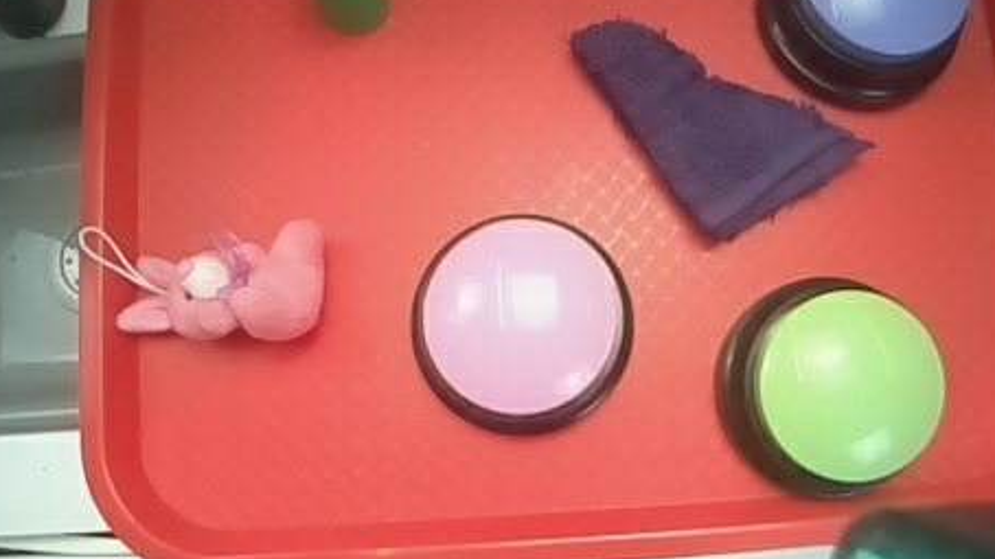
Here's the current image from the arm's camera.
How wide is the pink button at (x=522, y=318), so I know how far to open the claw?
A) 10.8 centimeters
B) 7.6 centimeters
B
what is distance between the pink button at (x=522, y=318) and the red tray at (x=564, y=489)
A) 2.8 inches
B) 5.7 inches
A
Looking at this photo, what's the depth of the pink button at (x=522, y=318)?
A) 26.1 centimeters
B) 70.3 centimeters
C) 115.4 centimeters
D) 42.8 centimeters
A
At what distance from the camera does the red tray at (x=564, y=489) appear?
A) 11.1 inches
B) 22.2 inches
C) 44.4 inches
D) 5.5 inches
A
